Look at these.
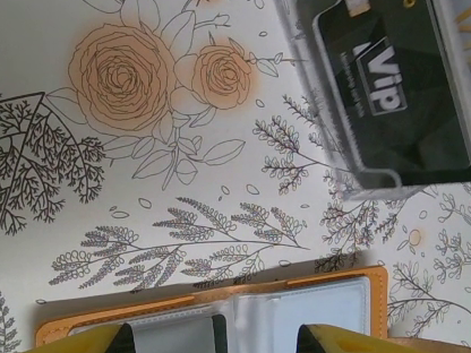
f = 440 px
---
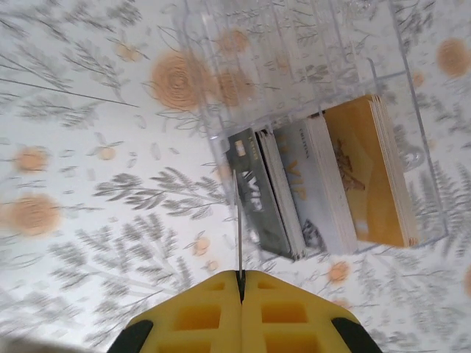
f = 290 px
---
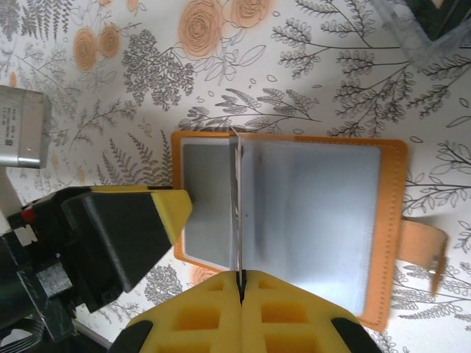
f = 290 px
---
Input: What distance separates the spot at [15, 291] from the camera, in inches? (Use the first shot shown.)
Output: ~5.5 inches
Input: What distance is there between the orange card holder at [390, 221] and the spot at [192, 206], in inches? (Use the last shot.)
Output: ~5.2 inches
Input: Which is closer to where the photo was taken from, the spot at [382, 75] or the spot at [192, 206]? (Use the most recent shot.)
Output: the spot at [382, 75]
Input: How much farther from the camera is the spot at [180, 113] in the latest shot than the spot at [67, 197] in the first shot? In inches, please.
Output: 2.9 inches
